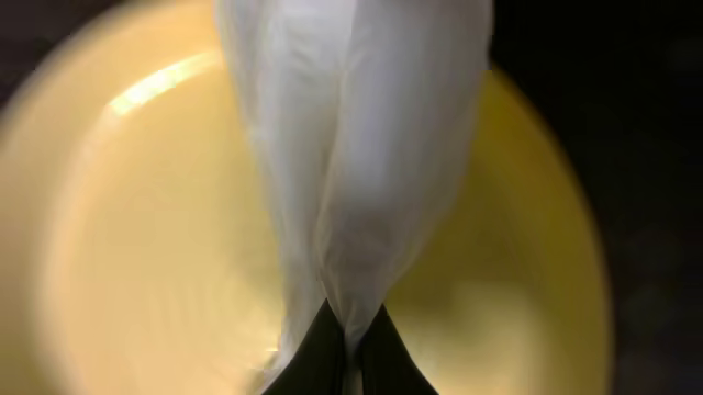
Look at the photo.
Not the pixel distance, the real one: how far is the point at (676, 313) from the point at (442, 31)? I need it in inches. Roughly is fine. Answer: 4 in
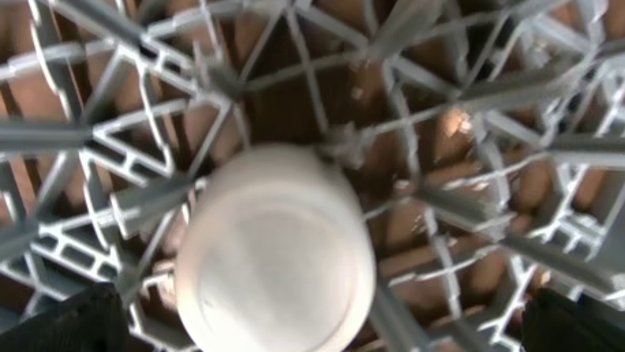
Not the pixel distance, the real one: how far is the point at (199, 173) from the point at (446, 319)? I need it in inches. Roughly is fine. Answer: 6 in
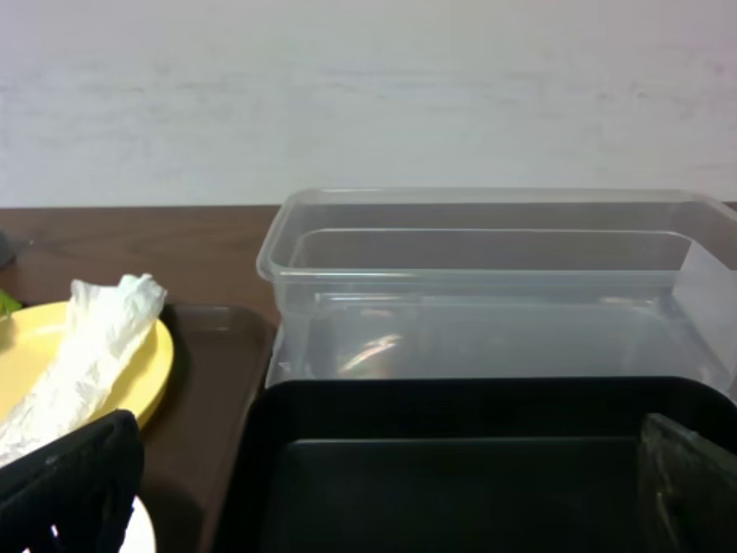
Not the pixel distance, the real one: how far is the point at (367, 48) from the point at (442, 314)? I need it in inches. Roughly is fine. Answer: 14 in
